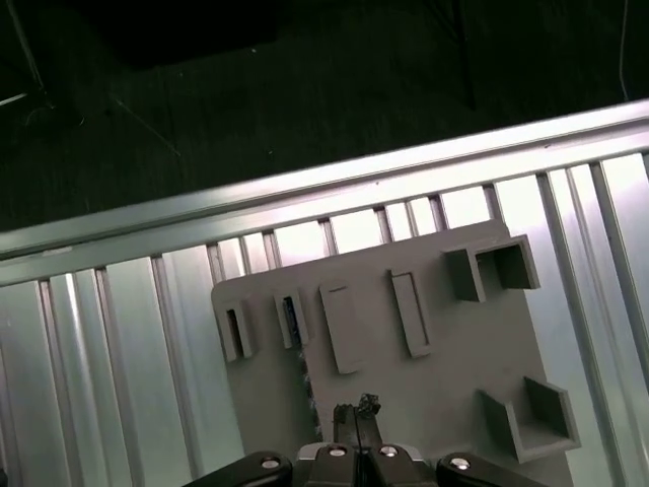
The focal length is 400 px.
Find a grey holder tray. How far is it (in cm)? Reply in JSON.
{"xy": [418, 322], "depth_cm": 25.9}
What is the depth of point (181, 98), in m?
1.100
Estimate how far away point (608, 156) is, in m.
0.285
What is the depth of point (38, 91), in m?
1.101
